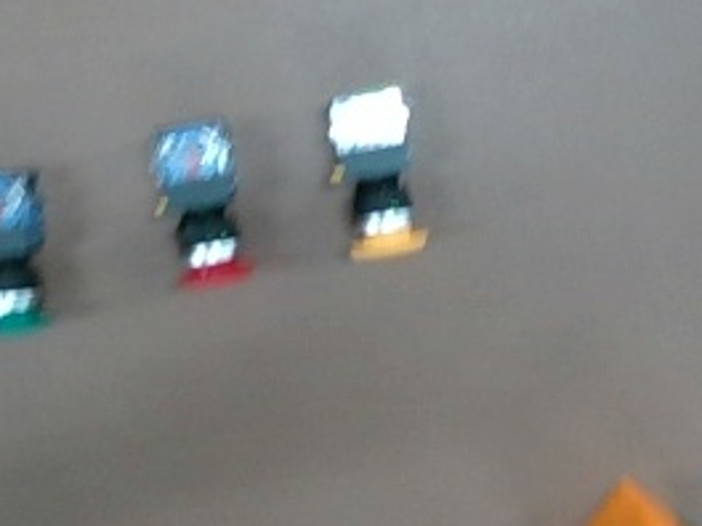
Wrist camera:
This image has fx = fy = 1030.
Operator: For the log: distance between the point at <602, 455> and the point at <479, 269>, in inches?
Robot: 4.8
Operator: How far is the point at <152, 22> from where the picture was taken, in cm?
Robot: 51.2
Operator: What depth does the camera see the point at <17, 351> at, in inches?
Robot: 21.1
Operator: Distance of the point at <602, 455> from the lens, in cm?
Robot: 54.7
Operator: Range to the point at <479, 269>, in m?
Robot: 0.533
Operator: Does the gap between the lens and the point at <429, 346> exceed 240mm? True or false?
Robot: true
